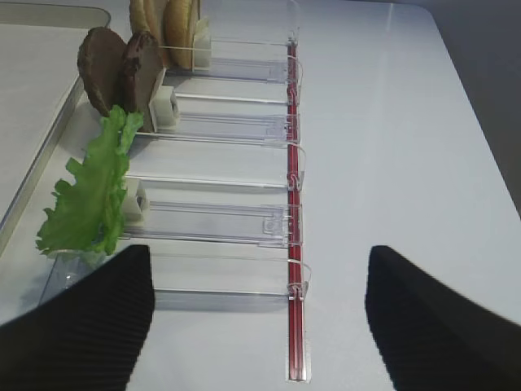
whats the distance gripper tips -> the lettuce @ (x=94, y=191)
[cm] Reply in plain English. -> Looks like 17.6 centimeters.
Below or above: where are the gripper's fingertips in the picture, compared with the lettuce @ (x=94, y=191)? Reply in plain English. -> The gripper's fingertips appear below the lettuce @ (x=94, y=191) in the picture.
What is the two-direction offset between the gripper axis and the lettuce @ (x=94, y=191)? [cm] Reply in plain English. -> You'd move 10.8 centimeters to the left and 3.2 centimeters down.
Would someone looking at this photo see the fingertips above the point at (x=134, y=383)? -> Yes.
